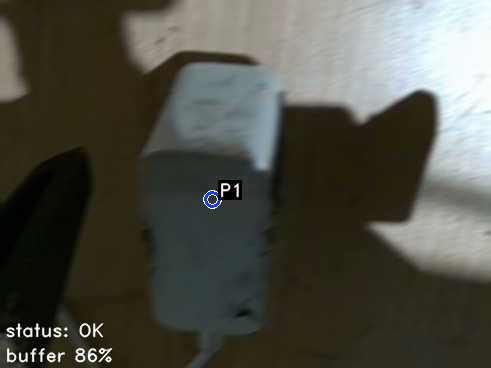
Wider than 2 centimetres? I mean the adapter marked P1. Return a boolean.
true

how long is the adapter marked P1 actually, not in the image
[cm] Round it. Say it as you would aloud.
seven centimetres

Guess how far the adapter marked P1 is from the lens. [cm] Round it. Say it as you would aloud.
fourteen centimetres

